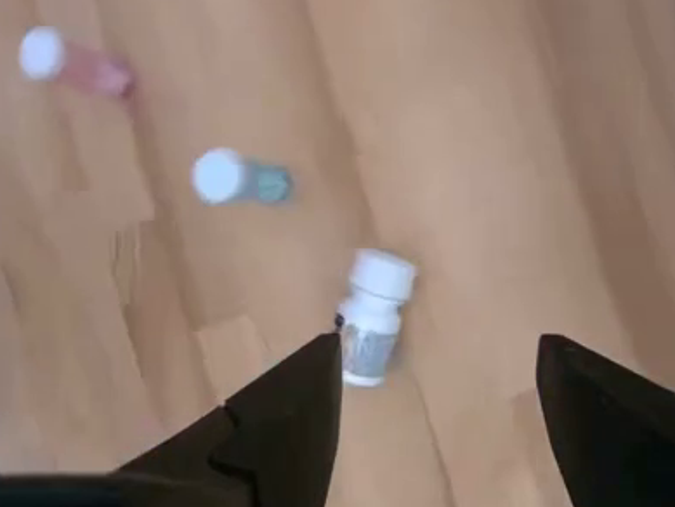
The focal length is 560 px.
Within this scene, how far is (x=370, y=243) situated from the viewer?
323mm

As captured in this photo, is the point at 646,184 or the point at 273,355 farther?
the point at 273,355

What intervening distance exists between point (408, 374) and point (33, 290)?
0.910ft

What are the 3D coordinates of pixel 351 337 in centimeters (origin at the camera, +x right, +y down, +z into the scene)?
(0.8, 4.4, 29.7)

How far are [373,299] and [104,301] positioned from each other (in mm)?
205

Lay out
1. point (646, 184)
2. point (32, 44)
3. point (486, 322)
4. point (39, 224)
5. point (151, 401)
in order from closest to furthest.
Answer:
point (646, 184) < point (486, 322) < point (32, 44) < point (151, 401) < point (39, 224)

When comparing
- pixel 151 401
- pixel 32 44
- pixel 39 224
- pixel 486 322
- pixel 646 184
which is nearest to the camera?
pixel 646 184

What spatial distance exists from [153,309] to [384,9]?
0.236m

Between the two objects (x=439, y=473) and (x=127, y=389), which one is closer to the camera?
(x=439, y=473)

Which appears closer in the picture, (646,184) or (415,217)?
(646,184)

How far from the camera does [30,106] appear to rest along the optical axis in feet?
1.357

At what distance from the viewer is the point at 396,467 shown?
1.057 feet

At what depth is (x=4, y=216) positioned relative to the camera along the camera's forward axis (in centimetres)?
42.7

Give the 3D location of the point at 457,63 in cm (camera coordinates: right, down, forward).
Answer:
(6.5, -10.3, 30.1)

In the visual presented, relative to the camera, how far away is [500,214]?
11.62 inches

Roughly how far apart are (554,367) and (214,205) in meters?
0.294

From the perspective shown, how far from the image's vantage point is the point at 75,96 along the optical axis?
39.8cm

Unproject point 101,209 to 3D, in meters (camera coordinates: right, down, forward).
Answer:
(-0.156, -0.029, 0.394)

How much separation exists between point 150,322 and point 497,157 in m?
0.245

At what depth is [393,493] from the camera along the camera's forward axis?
0.324 m

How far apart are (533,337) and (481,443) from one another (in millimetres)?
66

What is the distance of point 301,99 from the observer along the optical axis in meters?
0.336

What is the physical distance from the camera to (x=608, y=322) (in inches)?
10.88
